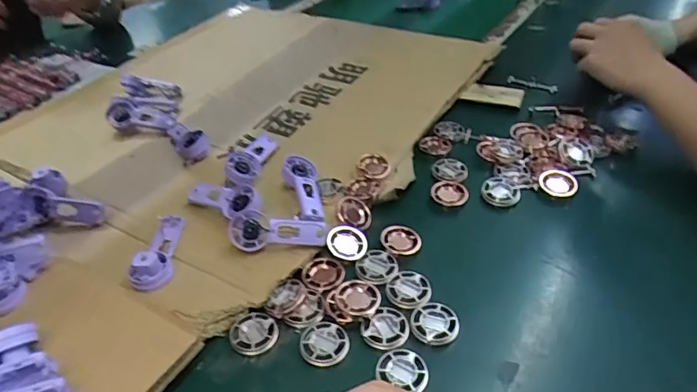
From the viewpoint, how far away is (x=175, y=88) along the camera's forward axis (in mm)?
753

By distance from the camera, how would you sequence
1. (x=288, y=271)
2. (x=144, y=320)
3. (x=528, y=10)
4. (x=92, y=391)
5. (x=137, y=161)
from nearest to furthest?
1. (x=92, y=391)
2. (x=144, y=320)
3. (x=288, y=271)
4. (x=137, y=161)
5. (x=528, y=10)

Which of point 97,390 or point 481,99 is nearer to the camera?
point 97,390

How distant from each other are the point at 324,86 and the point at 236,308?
15.32 inches

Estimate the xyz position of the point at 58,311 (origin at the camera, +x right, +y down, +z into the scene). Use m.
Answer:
(-0.244, 0.097, 0.432)

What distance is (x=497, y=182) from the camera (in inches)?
22.47

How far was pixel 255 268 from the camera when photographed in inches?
19.27

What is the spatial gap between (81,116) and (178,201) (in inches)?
11.17

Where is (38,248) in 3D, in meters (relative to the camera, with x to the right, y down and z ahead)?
(-0.280, 0.047, 0.464)

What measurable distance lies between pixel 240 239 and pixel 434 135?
286 mm

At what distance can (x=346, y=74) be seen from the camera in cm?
75.4

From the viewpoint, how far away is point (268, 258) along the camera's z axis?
49.8 centimetres

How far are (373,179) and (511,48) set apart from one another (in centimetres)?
51.5

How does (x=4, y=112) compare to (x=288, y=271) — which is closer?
(x=288, y=271)

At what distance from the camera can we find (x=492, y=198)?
0.557 m

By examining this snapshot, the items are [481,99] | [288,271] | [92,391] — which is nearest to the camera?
[92,391]

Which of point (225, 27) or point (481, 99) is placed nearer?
point (481, 99)

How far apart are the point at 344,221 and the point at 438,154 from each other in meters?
0.169

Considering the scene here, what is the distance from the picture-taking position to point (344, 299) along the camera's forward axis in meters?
0.448

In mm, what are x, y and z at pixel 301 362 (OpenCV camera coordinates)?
(-39, 138, 425)

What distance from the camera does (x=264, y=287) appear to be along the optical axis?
0.475 m

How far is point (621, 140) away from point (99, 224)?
24.06 inches

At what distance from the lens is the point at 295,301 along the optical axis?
1.469 ft
